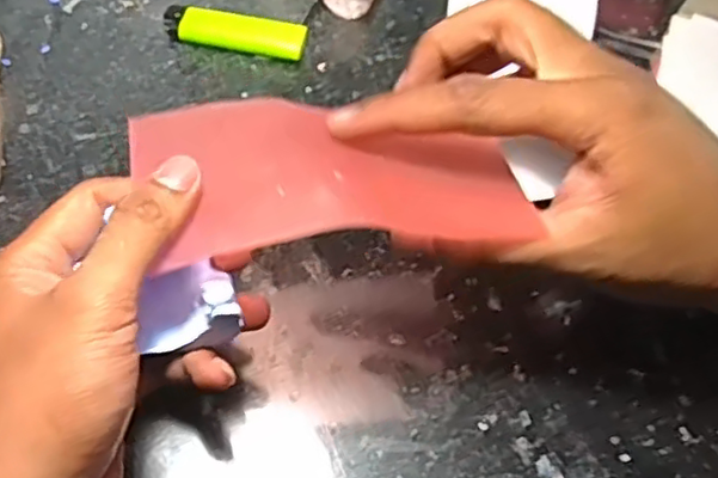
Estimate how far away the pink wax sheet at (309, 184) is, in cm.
27.2
